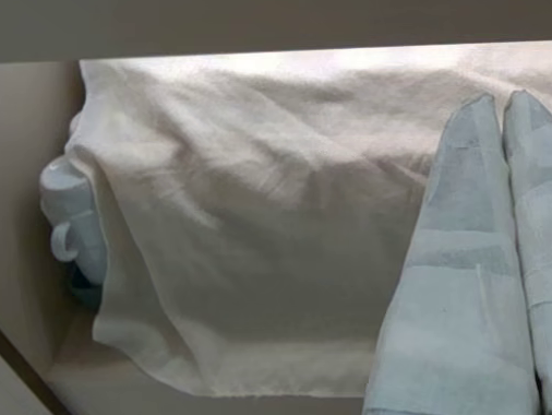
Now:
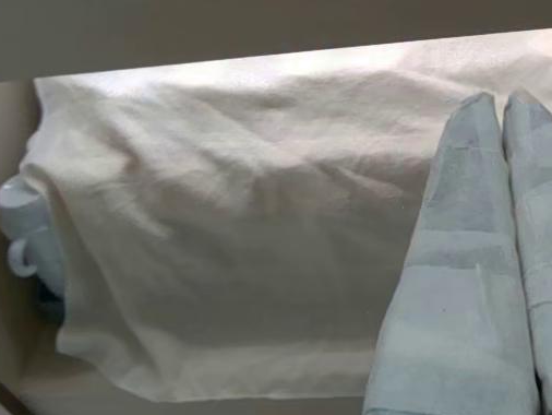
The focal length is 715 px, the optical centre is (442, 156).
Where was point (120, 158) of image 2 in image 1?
[169, 145]
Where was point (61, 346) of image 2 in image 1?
[96, 334]
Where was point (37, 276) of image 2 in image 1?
[76, 262]
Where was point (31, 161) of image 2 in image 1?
[77, 142]
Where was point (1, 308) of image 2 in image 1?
[37, 292]
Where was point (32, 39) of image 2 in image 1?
[134, 17]
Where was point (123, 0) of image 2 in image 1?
out of view
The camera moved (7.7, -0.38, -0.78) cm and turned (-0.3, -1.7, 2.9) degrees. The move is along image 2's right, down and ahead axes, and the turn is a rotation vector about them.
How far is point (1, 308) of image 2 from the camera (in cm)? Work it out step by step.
In image 1: (37, 292)
Lens distortion: small
With the camera's turn undone = (37, 292) rotated by (0.3, 1.7, -2.9) degrees = (72, 305)
Parallax in x = 72 - 1 = 71 px
Pixels from centre = 72 - 442 = -370 px
Depth = (focal length * move right - pixels from centre * move ahead) / parallax = (715 * 7.7 - (-370) * (-0.78)) / 71 = (5505.5 - 288.6) / 71 = 5216.9 / 71 = 73.5 cm
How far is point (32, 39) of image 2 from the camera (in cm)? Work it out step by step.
In image 1: (134, 17)
Lens distortion: small
With the camera's turn undone = (134, 17) rotated by (0.3, 1.7, -2.9) degrees = (152, 30)
Parallax in x = 152 - 32 = 120 px
Pixels from centre = 152 - 442 = -290 px
Depth = (focal length * move right - pixels from centre * move ahead) / parallax = (715 * 7.7 - (-290) * (-0.78)) / 120 = (5505.5 - 226.2) / 120 = 5279.3 / 120 = 44.0 cm
